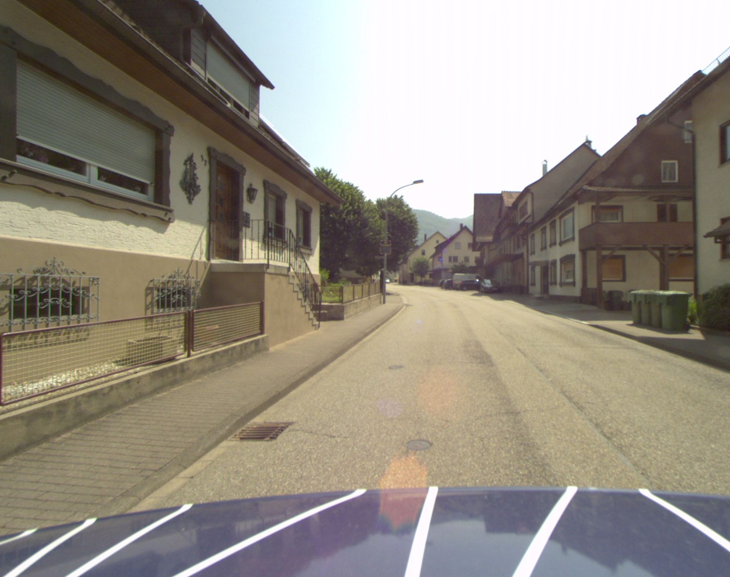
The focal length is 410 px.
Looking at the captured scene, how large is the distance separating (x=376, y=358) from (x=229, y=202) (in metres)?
4.80

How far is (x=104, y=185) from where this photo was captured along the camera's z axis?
7.08 metres

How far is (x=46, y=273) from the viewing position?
220 inches

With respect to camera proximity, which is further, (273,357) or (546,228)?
(546,228)

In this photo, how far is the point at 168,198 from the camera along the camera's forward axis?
774 cm

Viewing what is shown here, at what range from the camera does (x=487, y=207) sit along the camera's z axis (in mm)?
60470

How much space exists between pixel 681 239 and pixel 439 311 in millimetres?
11892

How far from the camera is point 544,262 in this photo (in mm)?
28864

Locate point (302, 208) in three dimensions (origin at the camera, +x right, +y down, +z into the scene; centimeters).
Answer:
(-184, -258, 1376)

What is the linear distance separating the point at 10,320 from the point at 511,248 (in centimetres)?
4530

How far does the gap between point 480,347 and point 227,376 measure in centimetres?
571

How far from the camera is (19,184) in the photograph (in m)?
5.29

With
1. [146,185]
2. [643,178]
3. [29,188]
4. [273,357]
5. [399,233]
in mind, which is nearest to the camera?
[29,188]

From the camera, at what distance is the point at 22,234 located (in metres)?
5.41

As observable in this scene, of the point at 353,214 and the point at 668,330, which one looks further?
the point at 353,214

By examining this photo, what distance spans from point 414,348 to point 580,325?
7630mm

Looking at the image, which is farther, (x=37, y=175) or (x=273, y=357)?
(x=273, y=357)

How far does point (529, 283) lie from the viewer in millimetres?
34400

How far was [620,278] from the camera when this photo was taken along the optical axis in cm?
2001

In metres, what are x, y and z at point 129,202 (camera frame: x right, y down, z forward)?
(-3.53, -1.34, 7.07)

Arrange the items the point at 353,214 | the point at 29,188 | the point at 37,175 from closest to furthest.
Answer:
the point at 29,188
the point at 37,175
the point at 353,214

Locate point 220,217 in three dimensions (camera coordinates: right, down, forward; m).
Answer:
(-3.03, -1.56, 9.68)

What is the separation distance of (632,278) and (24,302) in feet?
75.8
